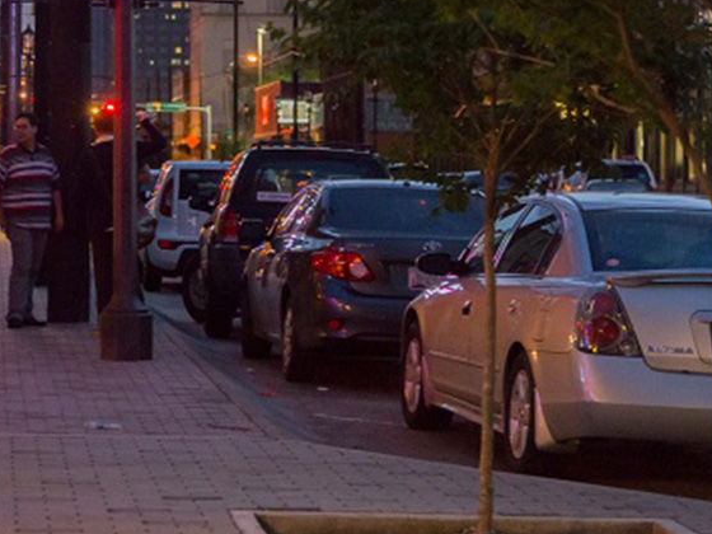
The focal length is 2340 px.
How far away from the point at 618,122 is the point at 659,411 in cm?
228

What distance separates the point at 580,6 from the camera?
639 cm

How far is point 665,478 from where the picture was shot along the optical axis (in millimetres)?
12461

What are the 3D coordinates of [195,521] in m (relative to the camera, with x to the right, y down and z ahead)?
(-0.65, 1.04, 9.50)

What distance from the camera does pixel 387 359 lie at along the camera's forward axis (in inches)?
745

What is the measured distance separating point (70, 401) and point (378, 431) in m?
1.93

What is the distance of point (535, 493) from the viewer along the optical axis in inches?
425

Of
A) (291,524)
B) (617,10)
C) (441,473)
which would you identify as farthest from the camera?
(441,473)

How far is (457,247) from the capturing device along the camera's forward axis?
16.8m

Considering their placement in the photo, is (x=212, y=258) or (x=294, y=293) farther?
(x=212, y=258)

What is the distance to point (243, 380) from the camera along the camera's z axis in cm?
1774

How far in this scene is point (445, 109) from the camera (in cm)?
973

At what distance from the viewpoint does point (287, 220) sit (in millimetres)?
18610

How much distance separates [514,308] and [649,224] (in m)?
0.85

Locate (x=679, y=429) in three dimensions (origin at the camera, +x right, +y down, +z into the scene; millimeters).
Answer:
(1558, 782, 11428)

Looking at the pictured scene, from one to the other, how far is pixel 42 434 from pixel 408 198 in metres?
5.79

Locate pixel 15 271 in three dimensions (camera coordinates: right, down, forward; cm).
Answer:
(-306, 4, 2091)

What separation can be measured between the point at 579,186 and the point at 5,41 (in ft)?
87.3

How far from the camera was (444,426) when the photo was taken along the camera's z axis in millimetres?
14488

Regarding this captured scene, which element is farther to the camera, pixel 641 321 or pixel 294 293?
pixel 294 293

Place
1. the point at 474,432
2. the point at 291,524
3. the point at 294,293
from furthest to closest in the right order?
the point at 294,293 > the point at 474,432 > the point at 291,524

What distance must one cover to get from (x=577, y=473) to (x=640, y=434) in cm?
100

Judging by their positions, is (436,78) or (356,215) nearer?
(436,78)
